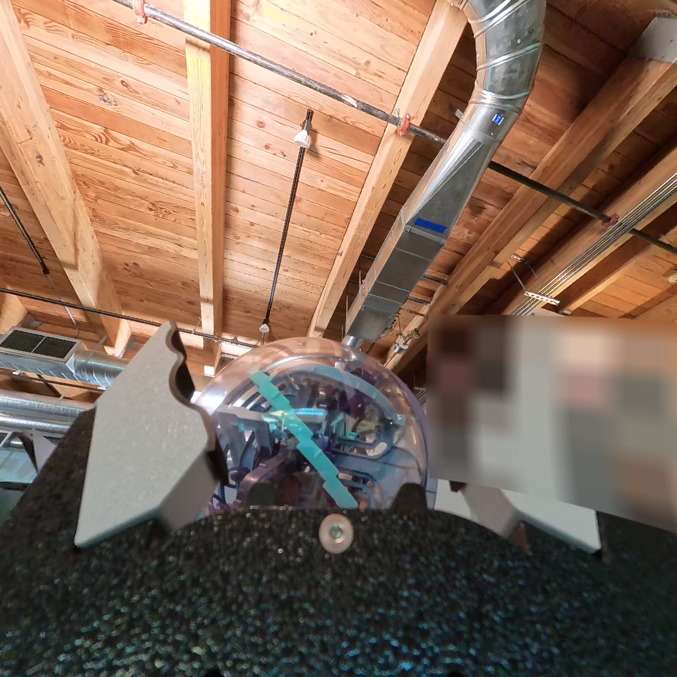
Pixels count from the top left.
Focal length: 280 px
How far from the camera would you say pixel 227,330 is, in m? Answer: approximately 4.001 m
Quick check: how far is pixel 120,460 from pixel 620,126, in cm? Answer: approximately 277.2 cm
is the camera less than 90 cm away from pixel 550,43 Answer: no
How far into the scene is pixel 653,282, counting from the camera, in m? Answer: approximately 3.083 m
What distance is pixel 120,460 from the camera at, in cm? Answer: approximately 6.5 cm
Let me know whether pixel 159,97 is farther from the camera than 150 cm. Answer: yes
